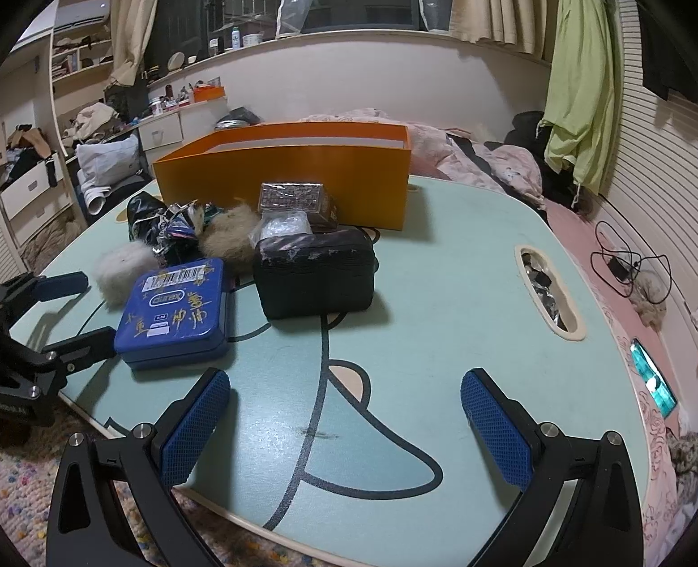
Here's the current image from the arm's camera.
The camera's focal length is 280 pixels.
Query: how far the small patterned box at (297,199) from the black pouch at (314,274)
Use centimetres. Reply in plain English.
Result: Approximately 6 cm.
Query: Compute the depth of the small patterned box at (297,199) in camera coordinates. Use centimetres. Reply in plain English.
Result: It's about 16 cm away.
Query: If you stretched a string from point (223,110) straight to the brown fluffy ball at (229,239), how long would it be in centimetres? Reply in plain English.
Result: approx 161 cm
